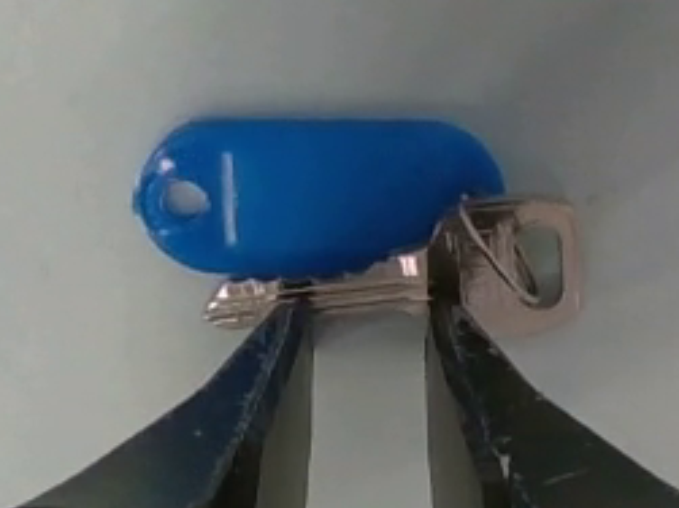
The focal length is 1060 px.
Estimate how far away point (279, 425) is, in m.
0.105
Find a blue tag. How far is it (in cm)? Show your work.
Location: (244, 195)
Opposite edges: (136, 198), (461, 198)
Size in the image = 461 - 136 = 325 px
Physical size ≈ 4.4 cm
Distance = focal length * physical size / size in the image = 1060 * 4.4 / 325 = 14.4 cm
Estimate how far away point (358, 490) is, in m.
0.170
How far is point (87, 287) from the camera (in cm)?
15.3
